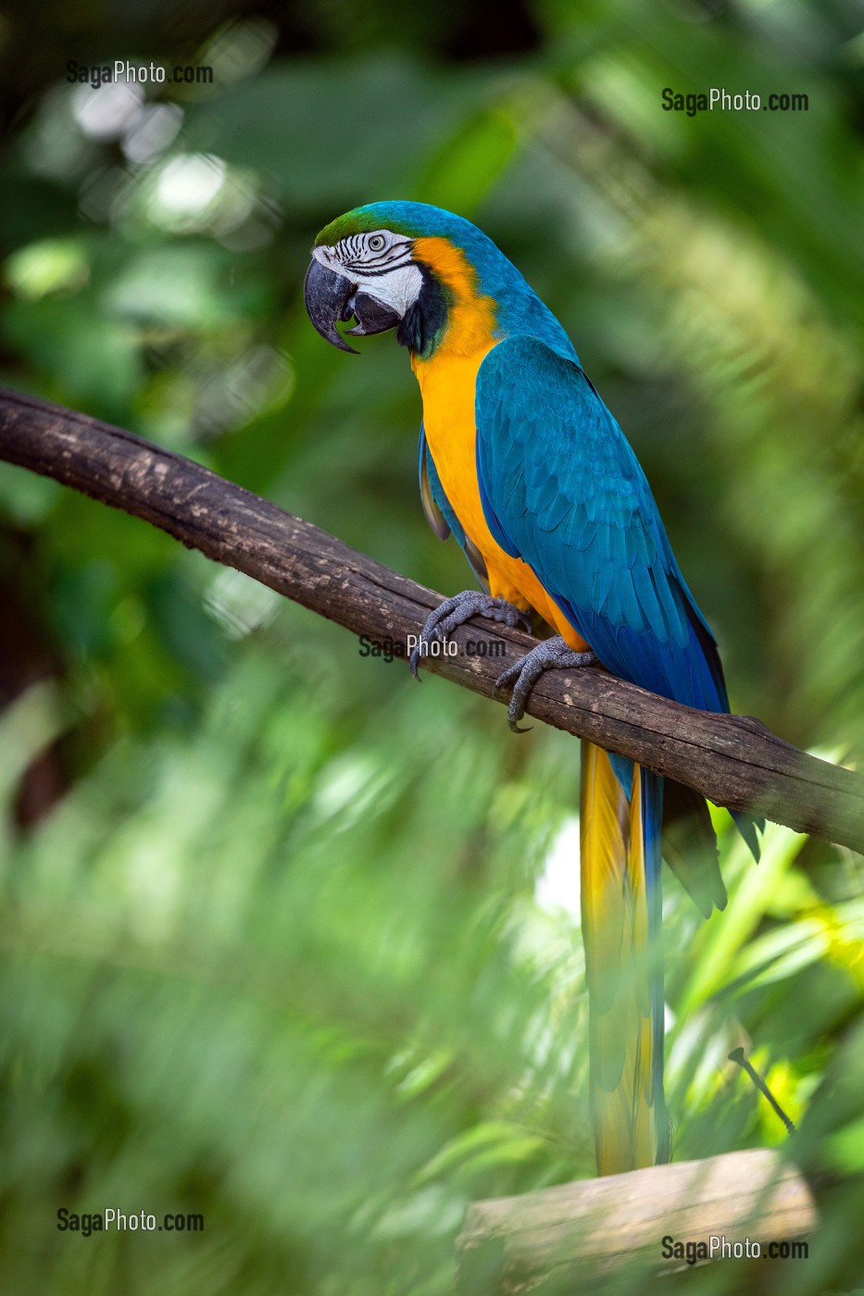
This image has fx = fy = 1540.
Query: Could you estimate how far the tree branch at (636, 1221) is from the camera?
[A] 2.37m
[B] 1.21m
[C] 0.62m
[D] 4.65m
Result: [B] 1.21m
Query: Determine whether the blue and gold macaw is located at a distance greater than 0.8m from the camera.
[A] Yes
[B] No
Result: [A] Yes
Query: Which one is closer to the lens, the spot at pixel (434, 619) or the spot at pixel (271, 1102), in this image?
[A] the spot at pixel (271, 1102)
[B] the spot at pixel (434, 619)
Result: [B] the spot at pixel (434, 619)
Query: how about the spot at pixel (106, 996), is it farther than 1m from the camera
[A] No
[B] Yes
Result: [B] Yes
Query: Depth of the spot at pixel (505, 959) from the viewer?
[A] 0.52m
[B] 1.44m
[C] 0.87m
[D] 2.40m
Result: [B] 1.44m
